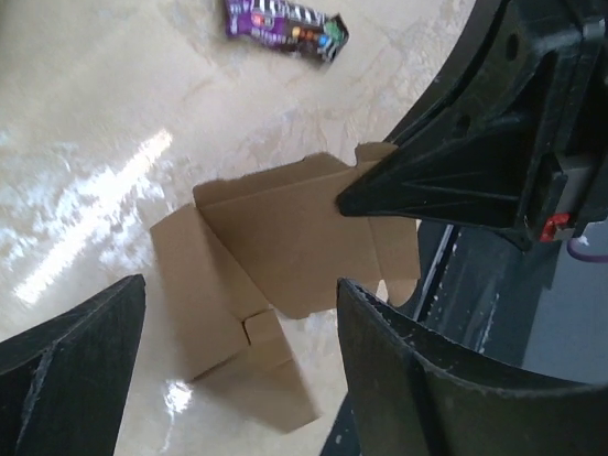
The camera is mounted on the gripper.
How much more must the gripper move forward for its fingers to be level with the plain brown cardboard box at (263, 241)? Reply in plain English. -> The approach depth from the fingertips to the plain brown cardboard box at (263, 241) is about 62 mm.
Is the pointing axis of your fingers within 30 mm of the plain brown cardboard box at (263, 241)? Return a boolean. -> false
